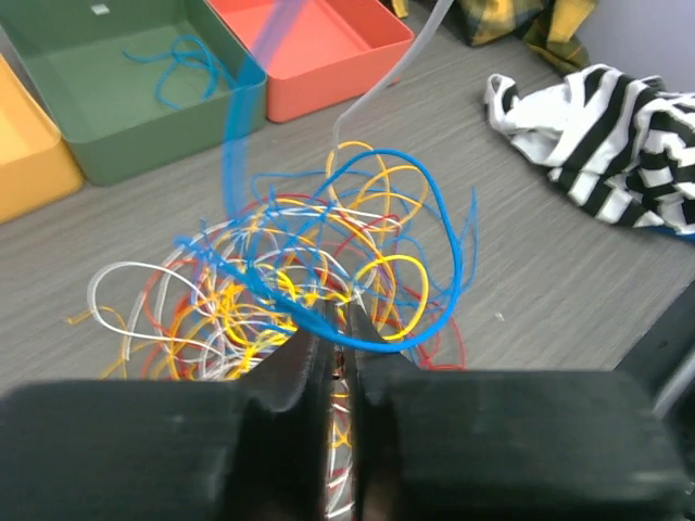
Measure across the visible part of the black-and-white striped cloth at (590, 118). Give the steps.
Real span ≈ 16.0 cm
Edges: (590, 67), (590, 214)
Apparent span = 214 - 67 = 147 px
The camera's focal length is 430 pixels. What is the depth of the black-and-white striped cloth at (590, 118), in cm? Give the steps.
Depth = focal length · real span / apparent span = 430 · 16.0 / 147 = 46.8 cm
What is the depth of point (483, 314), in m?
0.383
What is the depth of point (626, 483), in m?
0.030
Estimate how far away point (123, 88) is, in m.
0.438
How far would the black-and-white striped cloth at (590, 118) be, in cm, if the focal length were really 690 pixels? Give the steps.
Depth = focal length · real span / apparent span = 690 · 16.0 / 147 = 75.1 cm
